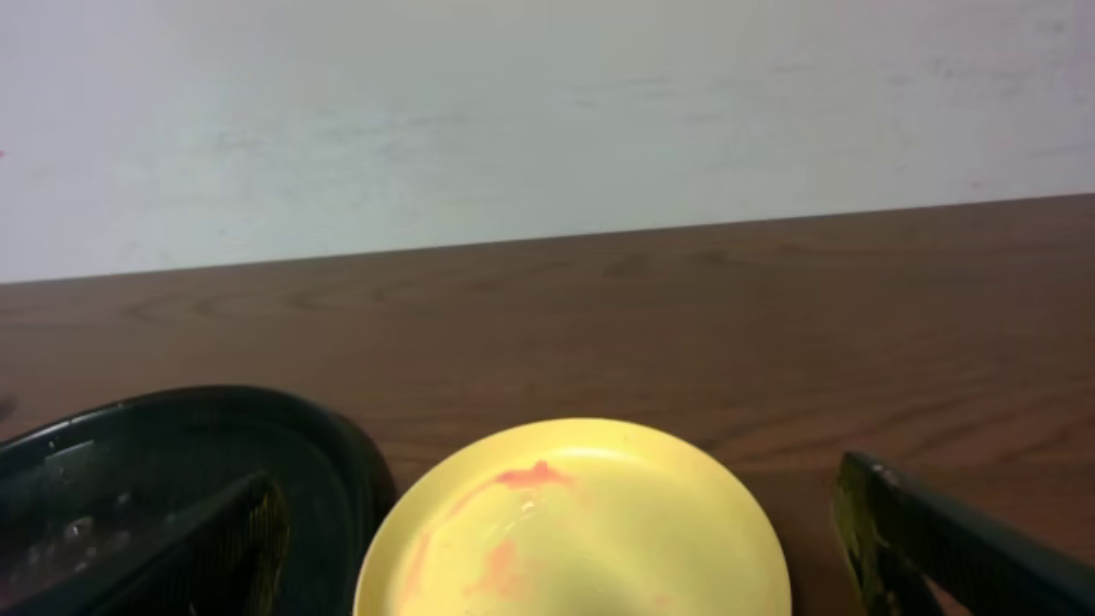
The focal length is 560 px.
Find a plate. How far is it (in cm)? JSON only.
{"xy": [572, 531], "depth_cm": 28.3}
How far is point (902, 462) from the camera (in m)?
0.31
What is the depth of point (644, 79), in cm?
54.5
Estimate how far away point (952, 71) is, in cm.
52.6
